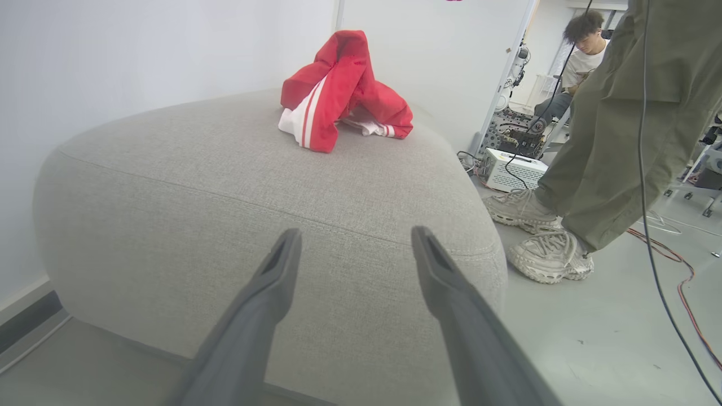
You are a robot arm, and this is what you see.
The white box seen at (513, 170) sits 1286 mm from the camera.
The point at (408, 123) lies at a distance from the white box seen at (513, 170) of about 1080 mm.
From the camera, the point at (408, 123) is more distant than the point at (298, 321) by 143 mm.
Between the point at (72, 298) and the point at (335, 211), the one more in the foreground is the point at (335, 211).
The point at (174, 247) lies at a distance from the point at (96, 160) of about 127 mm.
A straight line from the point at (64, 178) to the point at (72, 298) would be 149 mm long.
